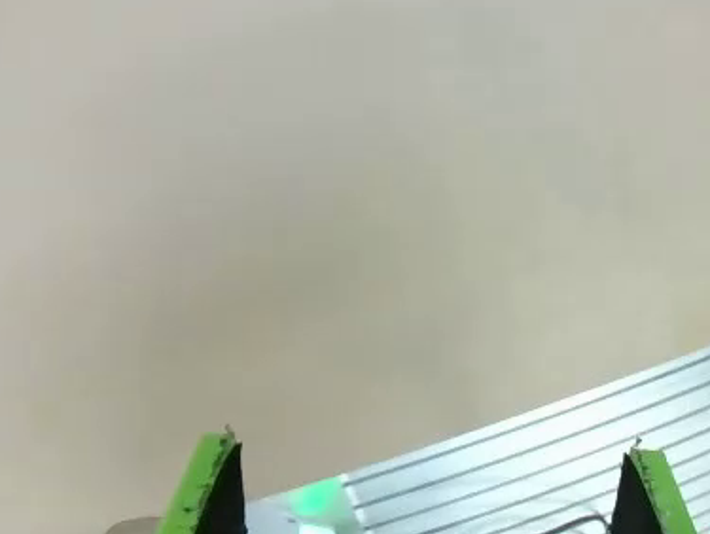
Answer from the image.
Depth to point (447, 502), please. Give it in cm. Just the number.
64.6

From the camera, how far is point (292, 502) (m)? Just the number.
0.627

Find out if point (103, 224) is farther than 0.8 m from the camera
No.

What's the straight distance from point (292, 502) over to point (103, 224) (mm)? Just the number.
352

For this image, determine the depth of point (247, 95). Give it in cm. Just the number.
37.8

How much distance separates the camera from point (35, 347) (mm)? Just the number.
419

